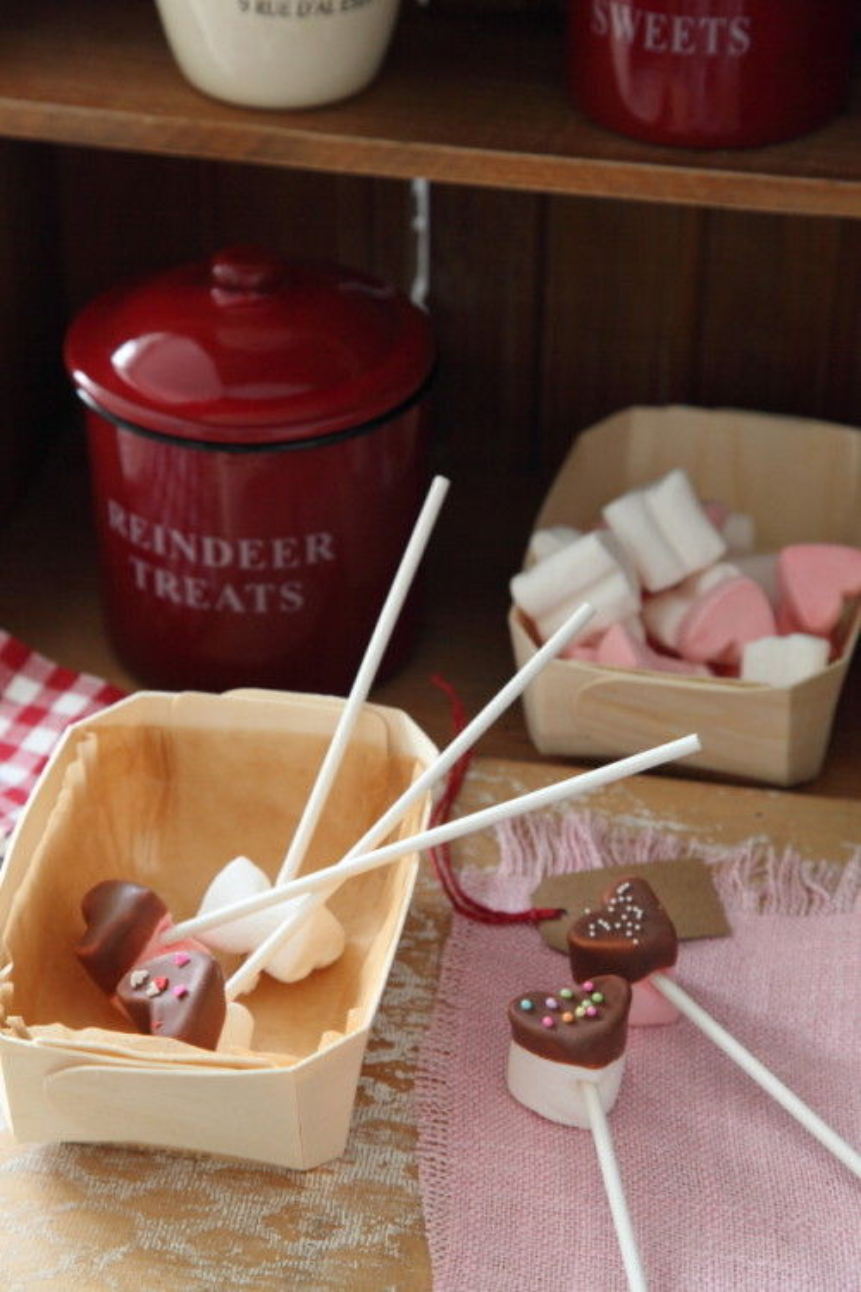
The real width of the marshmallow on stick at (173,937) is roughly 4.1 cm.
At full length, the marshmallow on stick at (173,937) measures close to 16.6 cm.
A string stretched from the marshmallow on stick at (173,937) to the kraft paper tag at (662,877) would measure 14.4 cm.
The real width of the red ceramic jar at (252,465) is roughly 12.6 cm.
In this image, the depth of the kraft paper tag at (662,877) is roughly 80.1 cm.
